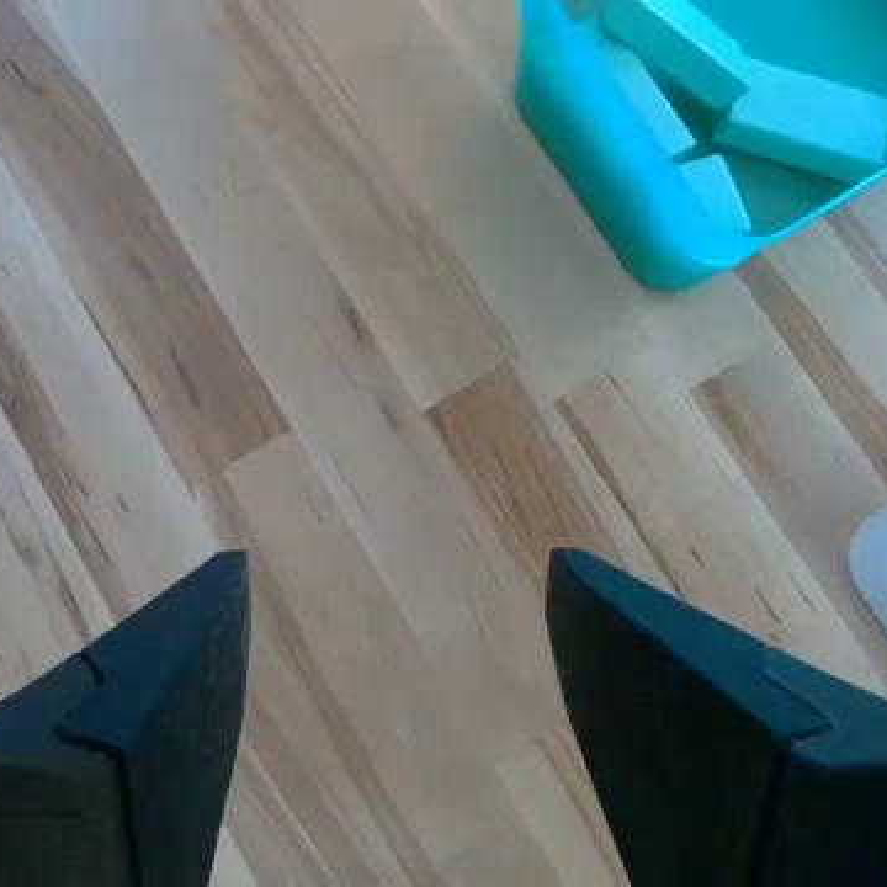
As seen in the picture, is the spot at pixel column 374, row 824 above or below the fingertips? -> below
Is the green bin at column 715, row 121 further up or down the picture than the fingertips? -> up
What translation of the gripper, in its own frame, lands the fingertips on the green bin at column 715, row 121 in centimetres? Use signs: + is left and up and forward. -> -13.5, 6.6, 23.3
